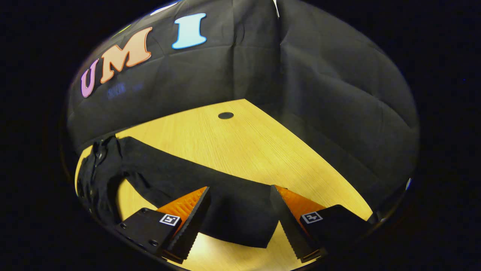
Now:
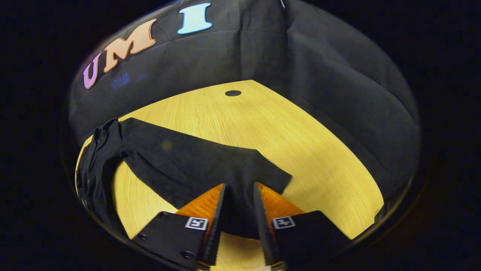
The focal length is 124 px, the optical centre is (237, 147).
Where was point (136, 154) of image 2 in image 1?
[137, 175]
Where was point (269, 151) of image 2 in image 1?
[258, 176]
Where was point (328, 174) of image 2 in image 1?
[312, 195]
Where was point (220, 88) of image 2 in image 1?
[213, 109]
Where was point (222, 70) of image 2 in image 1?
[215, 89]
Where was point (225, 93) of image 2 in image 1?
[218, 115]
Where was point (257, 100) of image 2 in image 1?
[248, 123]
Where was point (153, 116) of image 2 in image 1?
[150, 136]
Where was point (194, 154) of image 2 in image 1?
[191, 179]
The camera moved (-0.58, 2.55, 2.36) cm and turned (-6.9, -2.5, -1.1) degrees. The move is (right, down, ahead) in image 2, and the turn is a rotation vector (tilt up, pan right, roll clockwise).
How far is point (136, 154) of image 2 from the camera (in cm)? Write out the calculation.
In image 1: (137, 175)
Lens distortion: too large to triangulate
Depth by eye ≈ 19.1 cm
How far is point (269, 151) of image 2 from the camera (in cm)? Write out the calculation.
In image 1: (258, 176)
Lens distortion: too large to triangulate
Depth by eye ≈ 18.1 cm
